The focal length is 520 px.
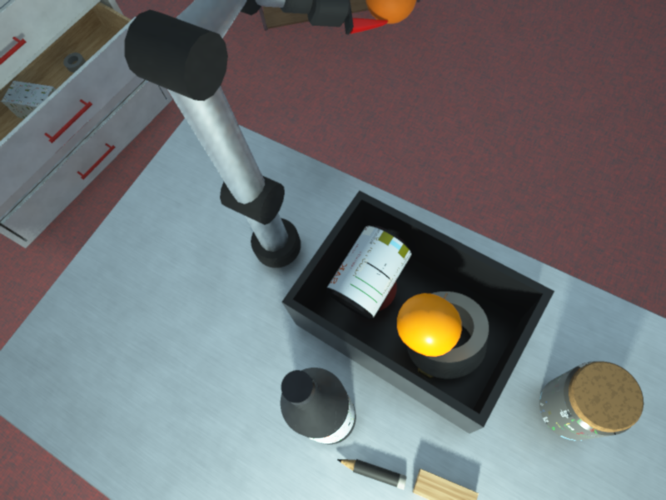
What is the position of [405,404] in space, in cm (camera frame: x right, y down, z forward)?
(10.6, 22.4, 75.2)

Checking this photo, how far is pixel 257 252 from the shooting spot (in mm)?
832

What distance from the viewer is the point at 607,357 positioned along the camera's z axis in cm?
75.0

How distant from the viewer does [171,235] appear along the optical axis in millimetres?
899

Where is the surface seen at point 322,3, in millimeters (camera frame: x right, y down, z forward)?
(-15, -362, 762)

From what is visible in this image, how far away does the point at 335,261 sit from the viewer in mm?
795

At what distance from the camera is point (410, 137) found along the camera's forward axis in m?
1.688

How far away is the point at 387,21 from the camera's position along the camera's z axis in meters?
0.819

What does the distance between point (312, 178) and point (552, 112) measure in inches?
43.70

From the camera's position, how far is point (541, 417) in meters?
0.727

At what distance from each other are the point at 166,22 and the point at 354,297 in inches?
14.95

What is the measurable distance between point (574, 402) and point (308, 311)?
1.122ft

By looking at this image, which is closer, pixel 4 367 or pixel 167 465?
pixel 167 465

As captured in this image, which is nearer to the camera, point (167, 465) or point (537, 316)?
point (537, 316)

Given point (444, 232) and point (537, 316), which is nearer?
point (537, 316)

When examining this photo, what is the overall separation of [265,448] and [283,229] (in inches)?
12.73

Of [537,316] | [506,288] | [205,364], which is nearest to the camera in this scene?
[537,316]

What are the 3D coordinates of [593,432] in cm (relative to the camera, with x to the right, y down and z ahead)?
(30.6, 21.5, 61.0)

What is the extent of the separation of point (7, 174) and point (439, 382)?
3.923 feet

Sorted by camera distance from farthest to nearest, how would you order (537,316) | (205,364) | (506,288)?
(205,364) → (506,288) → (537,316)

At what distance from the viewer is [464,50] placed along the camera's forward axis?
5.926ft

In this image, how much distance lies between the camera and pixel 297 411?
53.8cm

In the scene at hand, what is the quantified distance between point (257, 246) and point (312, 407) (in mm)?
367
